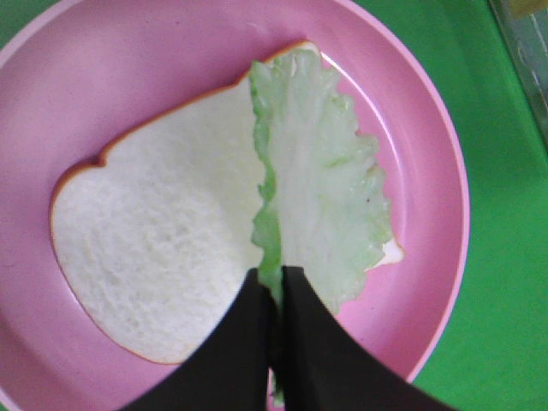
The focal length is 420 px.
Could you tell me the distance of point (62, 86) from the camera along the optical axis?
0.163 metres

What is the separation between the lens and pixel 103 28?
0.159 metres

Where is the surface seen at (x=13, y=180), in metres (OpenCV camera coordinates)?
(-0.098, -0.002, 0.162)

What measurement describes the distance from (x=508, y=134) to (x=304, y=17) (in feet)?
0.437

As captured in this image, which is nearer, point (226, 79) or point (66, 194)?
point (66, 194)

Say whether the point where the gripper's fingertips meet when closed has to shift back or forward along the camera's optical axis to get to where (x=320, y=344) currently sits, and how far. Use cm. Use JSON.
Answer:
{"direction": "back", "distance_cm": 4.2}

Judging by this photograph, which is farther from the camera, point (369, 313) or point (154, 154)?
point (369, 313)

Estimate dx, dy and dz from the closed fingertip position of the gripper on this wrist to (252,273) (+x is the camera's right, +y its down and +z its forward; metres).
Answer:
(-0.005, -0.009, -0.009)

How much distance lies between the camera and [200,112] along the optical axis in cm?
16.6

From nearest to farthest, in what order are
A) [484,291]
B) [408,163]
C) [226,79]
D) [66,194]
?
[66,194], [226,79], [408,163], [484,291]

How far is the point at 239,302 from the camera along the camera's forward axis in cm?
9.5

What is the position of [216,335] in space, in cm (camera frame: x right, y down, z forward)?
(-1.1, 2.9, 8.3)

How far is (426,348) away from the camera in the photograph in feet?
0.637

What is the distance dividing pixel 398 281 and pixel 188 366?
0.518 feet

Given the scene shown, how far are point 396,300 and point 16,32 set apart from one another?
20.4cm

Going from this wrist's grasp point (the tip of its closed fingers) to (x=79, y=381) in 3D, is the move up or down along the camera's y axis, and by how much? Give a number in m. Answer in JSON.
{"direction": "down", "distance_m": 0.047}

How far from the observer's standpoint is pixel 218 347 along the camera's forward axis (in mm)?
78

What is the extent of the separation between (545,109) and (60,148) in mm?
240

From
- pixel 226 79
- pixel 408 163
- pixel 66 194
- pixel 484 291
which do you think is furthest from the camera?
pixel 484 291

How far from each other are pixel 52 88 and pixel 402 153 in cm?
15.3

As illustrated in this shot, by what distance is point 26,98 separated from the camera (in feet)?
0.510

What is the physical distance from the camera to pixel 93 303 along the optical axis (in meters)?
0.164

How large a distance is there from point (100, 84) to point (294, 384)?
14.0 centimetres

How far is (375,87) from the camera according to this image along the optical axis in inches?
7.63

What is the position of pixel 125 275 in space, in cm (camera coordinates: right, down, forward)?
(-5.7, 3.4, 16.4)

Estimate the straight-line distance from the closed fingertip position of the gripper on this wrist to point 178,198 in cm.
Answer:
6.3
